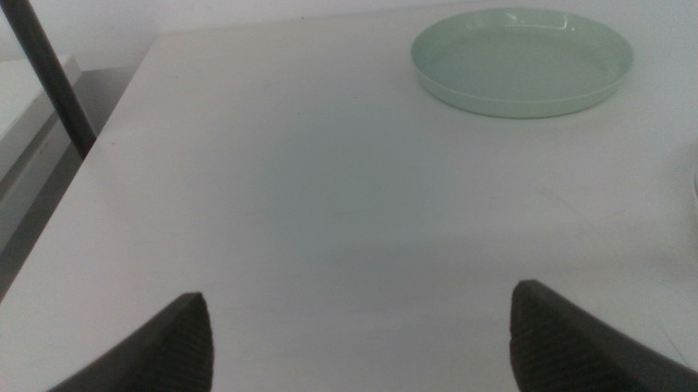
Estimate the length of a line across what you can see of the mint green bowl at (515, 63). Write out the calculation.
True size ≈ 17.9 cm
Edges: (414, 63), (630, 63)
Size in the image = 630 - 414 = 216 px
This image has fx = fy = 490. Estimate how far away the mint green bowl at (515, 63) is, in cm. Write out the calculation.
Distance from the camera = focal length * true size / size in the image = 490 * 17.9 / 216 = 40.6 cm
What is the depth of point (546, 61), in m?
0.448
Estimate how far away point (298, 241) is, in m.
0.302
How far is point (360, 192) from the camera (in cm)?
33.3
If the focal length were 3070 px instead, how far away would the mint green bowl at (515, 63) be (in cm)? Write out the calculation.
Distance from the camera = focal length * true size / size in the image = 3070 * 17.9 / 216 = 254.4 cm
